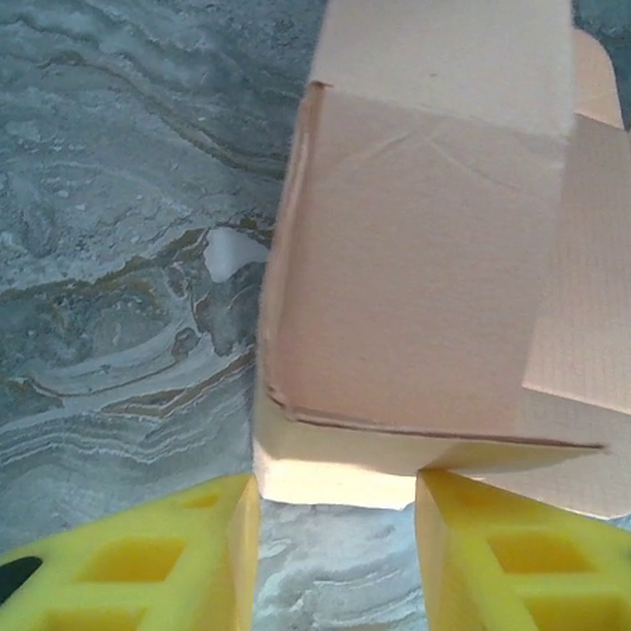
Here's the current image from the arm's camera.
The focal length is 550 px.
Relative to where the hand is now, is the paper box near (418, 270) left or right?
right

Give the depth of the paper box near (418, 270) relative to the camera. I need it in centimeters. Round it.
8 centimetres

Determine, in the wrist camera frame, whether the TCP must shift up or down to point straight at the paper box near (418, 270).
up

